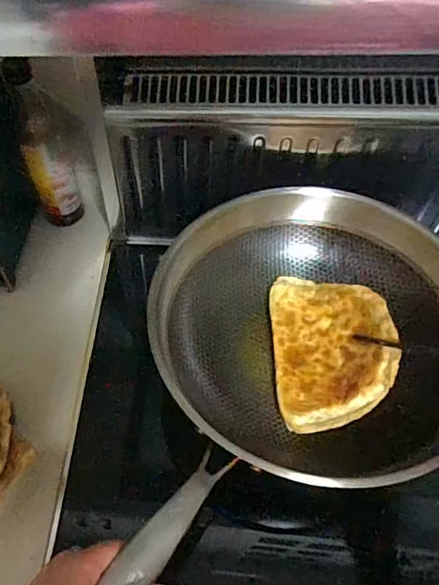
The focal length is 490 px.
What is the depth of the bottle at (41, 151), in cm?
66.0
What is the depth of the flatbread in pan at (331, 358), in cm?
52.5
